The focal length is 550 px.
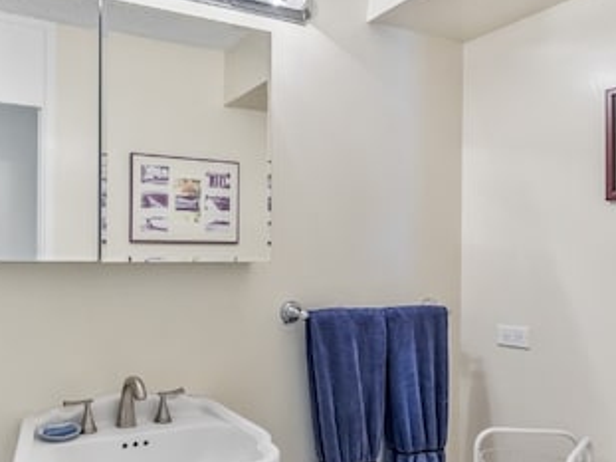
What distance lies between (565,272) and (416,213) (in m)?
0.51

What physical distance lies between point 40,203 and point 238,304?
2.20 ft

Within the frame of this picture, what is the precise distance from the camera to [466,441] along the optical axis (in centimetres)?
217

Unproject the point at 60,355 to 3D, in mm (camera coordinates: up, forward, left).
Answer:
(-341, 1376, 677)

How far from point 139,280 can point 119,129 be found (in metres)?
0.43

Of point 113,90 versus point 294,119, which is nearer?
point 113,90

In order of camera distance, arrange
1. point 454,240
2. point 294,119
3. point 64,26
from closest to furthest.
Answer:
point 64,26 < point 294,119 < point 454,240

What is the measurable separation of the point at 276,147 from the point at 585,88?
3.21 feet

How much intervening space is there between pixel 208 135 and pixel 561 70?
1.18 m

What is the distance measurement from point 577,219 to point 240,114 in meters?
1.12

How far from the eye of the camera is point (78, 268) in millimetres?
1414

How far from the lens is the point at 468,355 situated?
7.23ft

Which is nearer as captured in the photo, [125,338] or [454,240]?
[125,338]

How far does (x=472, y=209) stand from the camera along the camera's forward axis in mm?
2234

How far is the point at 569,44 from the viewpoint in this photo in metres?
1.97

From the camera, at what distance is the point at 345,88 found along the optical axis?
6.45ft

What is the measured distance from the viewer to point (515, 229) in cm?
209

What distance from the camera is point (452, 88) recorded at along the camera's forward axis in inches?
89.0

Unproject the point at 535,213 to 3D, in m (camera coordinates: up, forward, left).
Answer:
(0.05, 2.03, -0.74)

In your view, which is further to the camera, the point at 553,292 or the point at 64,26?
the point at 553,292

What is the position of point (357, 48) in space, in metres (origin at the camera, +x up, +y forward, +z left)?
(0.63, 2.01, -0.15)

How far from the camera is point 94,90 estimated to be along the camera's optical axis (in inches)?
55.8

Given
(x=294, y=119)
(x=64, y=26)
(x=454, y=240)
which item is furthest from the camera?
(x=454, y=240)
